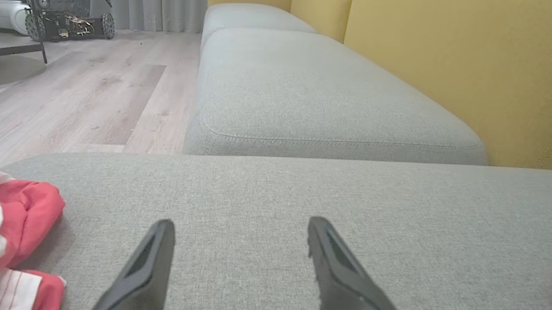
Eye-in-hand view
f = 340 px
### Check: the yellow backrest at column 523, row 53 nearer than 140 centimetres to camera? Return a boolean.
True

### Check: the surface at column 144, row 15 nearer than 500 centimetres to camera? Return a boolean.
True

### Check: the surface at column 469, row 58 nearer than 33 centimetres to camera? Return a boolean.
False

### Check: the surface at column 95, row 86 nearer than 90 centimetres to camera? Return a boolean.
False

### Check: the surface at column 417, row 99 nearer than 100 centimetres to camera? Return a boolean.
True

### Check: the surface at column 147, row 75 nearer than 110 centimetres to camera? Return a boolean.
False

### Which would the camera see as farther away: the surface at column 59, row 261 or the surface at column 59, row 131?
The surface at column 59, row 131.

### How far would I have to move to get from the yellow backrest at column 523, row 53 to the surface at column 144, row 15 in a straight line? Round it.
343 centimetres.

